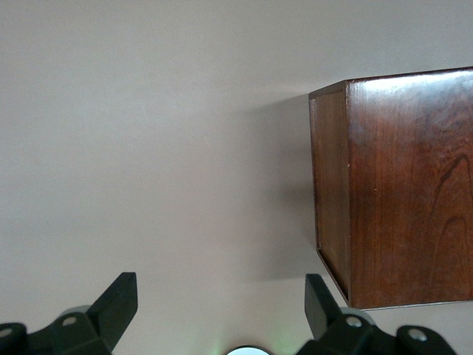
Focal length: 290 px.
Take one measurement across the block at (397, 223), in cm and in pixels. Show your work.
Physical span ≈ 33.8 cm
Edges: (390, 76), (402, 305)
Span in pixels = sqrt((402 - 390)^2 + (305 - 76)^2) = 229 px
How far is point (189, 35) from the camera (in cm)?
56.0
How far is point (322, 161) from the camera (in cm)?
54.5
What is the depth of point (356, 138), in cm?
38.6
